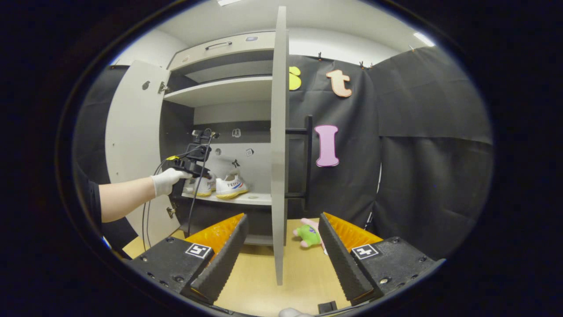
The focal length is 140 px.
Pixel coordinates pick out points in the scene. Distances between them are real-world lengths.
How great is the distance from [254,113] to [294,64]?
1.967 feet

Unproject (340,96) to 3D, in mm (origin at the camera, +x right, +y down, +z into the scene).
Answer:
(406, -523, 836)

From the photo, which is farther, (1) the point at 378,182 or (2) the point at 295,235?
(1) the point at 378,182

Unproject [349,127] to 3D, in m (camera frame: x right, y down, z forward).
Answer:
(0.470, -0.268, 0.882)

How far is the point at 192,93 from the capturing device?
402 mm

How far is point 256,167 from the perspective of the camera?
0.705 meters

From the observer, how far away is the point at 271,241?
451mm

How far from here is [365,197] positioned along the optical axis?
983mm

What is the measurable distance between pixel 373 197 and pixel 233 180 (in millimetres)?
1102

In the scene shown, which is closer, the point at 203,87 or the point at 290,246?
the point at 203,87

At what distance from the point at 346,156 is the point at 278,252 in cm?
88.9

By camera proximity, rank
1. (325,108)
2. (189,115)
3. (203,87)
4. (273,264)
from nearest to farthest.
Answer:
(203,87) → (273,264) → (189,115) → (325,108)

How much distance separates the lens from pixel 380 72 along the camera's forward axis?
24.66 inches

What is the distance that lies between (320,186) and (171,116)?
3.316ft

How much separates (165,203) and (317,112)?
1021 millimetres

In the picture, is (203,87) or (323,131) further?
(323,131)

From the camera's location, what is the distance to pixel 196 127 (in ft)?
2.172

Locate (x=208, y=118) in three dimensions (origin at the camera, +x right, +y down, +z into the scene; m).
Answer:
(-0.400, -0.265, 0.657)

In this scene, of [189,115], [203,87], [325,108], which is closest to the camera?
[203,87]

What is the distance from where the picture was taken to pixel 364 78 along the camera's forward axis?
779 millimetres

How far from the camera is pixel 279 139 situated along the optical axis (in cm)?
14.3

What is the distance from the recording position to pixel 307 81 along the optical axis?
2.730ft

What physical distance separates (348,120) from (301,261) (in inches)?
38.84
